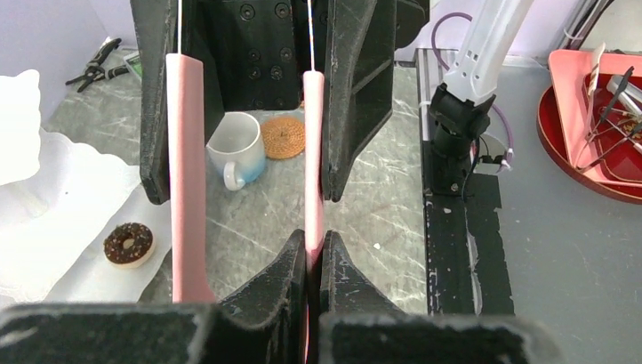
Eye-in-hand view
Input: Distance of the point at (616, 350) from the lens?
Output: Estimated at 48 centimetres.
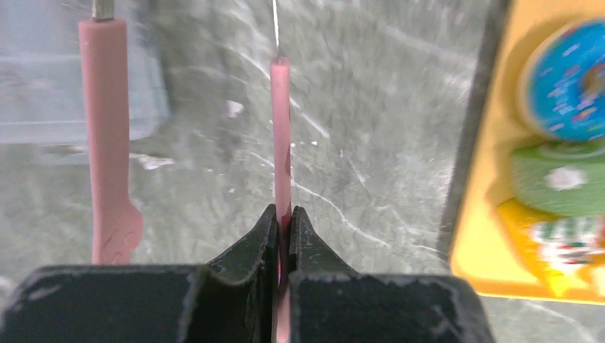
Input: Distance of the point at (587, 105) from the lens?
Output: Estimated at 17 centimetres.
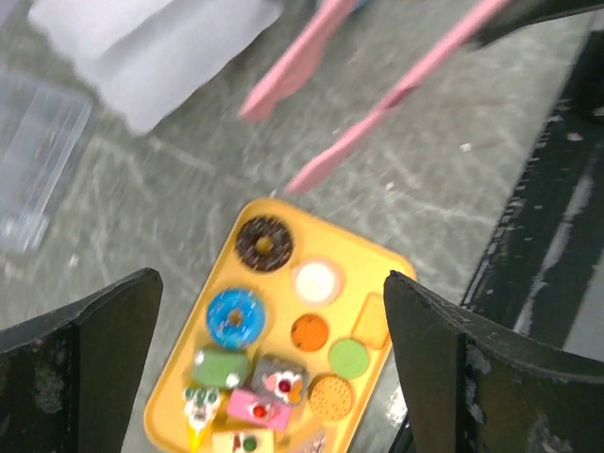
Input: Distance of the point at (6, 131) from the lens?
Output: Estimated at 47 centimetres.
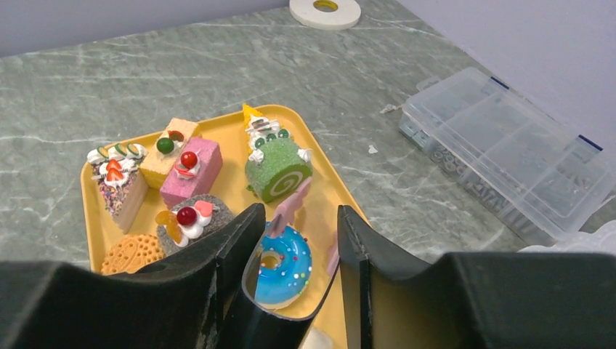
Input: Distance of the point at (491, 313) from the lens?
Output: Estimated at 3 centimetres.
